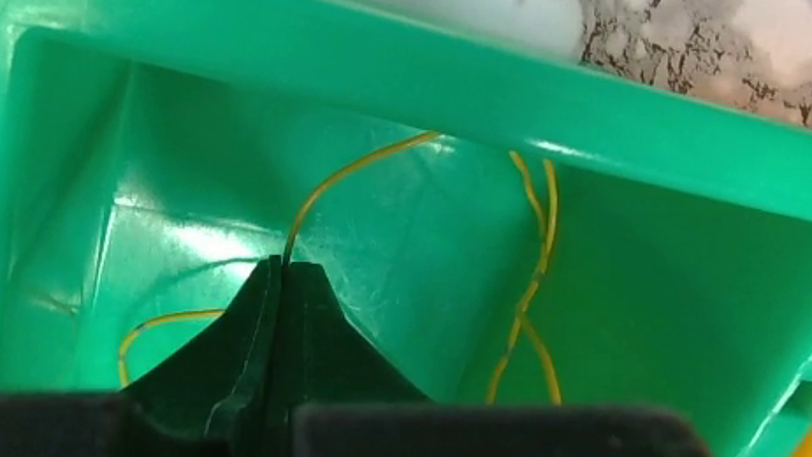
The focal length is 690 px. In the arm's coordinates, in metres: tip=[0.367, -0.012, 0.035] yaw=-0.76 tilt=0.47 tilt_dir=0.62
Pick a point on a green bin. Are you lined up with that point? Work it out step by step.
Green bin: pixel (137, 109)
Going straight down, the gripper lands at: (287, 243)
Error right in the image ~ -0.032 m
Error up in the image ~ 0.033 m
Image right, in the arm's axes = (cos(yaw), sin(yaw)) = (cos(-0.76), sin(-0.76)) = (0.725, -0.689)
Image up, in the arm's axes = (-sin(yaw), cos(yaw)) = (0.689, 0.725)
Move = error right * image right + error up * image up = -0.032 * (0.725, -0.689) + 0.033 * (0.689, 0.725) = (0.000, 0.046) m
Goal = tip + move = (0.367, -0.012) + (0.000, 0.046) = (0.367, 0.034) m
Length of the move = sqrt(0.000**2 + 0.046**2) = 0.046 m
Lined up (within 0.02 m)? 0.046 >= 0.02, so no
